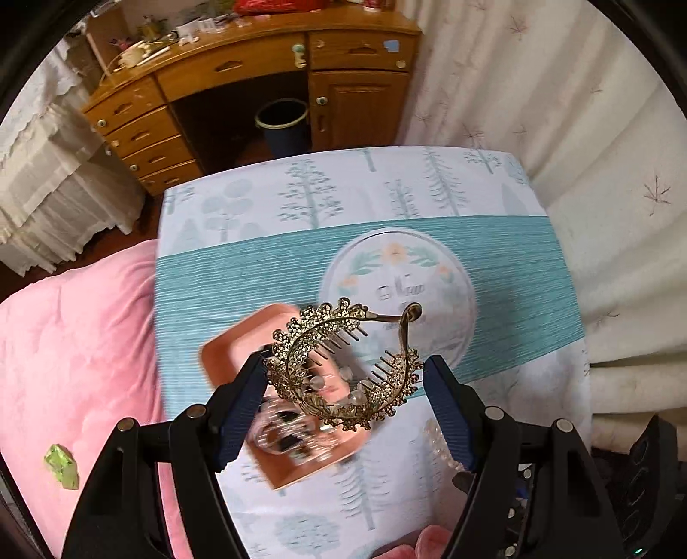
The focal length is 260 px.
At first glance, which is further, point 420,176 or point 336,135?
point 336,135

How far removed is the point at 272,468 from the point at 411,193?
40.7 centimetres

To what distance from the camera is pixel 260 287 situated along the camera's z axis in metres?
0.320

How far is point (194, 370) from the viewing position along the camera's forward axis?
0.290 metres

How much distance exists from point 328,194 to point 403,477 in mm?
392

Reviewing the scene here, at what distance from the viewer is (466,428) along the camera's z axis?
66 mm

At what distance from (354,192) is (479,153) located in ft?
0.894

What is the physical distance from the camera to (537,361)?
0.303 metres

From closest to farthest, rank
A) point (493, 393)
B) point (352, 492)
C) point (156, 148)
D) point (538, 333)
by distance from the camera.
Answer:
point (352, 492)
point (493, 393)
point (538, 333)
point (156, 148)

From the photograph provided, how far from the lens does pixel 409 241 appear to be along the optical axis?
343 millimetres

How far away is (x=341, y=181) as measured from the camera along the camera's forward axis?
36.4 cm

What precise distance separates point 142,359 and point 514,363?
66.3 centimetres

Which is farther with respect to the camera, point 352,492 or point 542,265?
point 542,265

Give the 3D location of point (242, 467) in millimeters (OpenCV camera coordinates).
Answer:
(-124, 218, 260)

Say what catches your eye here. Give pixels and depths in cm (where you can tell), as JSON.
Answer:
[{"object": "dark bin", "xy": [281, 125]}, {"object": "open pink jewelry box", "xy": [232, 357], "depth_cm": 29.4}, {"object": "wooden desk", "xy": [257, 72], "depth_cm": 58.5}, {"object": "pink quilt", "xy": [86, 344]}, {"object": "gold tiara comb", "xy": [300, 344], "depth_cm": 11.6}]

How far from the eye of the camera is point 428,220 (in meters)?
0.353

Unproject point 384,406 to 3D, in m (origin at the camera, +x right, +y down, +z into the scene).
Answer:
(0.020, 0.055, 0.118)

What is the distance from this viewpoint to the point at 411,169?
0.376m
